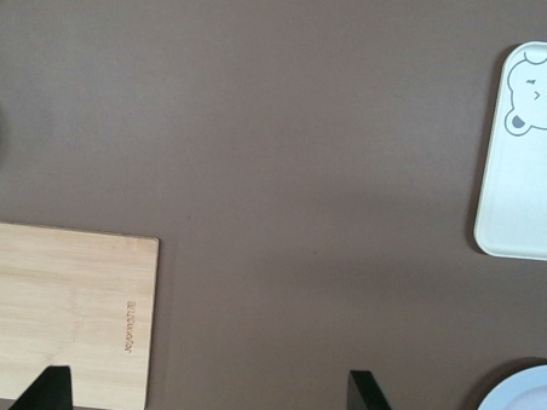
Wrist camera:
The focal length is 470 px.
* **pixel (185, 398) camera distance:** 62 centimeters
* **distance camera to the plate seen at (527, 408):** 66 centimeters
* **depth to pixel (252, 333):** 62 centimeters
